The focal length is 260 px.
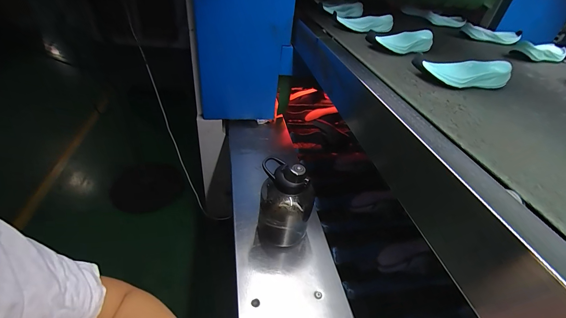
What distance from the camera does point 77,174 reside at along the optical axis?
1867 millimetres

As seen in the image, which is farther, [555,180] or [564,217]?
[555,180]

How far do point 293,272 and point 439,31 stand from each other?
105.6 cm

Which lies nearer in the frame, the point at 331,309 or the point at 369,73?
the point at 369,73

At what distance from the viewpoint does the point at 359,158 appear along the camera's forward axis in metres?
0.973

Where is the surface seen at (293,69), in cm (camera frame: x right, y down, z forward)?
(4.1, -35.4, 104.6)

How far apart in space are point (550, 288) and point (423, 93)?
406mm

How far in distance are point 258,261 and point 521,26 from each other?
1282 mm

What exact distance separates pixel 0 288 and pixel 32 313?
0.041 m

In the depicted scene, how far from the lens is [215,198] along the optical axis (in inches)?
54.17

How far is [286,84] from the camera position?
3.443ft

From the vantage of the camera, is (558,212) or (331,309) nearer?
(558,212)

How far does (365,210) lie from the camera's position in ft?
2.748

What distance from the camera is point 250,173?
35.52 inches

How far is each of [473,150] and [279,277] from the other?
46.5 cm

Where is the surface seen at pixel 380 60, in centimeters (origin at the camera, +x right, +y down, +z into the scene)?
(22.3, -22.4, 60.2)

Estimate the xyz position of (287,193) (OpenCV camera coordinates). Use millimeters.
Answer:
(11, 76, 574)

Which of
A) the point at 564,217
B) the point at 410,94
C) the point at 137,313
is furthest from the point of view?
the point at 410,94

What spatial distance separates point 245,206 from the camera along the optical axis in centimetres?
77.5

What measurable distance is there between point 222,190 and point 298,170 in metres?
0.857

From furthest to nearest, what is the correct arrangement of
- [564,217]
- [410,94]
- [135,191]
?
[135,191] > [410,94] > [564,217]

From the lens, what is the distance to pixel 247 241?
67.1 cm

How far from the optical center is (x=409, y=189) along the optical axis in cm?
58.2
